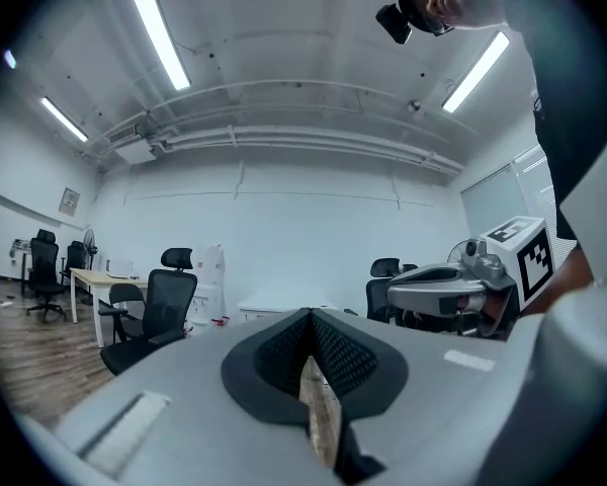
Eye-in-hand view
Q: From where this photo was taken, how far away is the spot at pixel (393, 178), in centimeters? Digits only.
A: 215.0
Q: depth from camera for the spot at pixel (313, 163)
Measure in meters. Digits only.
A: 2.090
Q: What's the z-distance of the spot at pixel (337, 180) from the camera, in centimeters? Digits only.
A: 205.5
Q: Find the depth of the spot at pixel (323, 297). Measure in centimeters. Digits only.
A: 175.1
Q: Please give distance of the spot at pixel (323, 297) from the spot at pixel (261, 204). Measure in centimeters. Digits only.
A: 140.6
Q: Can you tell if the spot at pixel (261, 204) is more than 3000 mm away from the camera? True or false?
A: False.
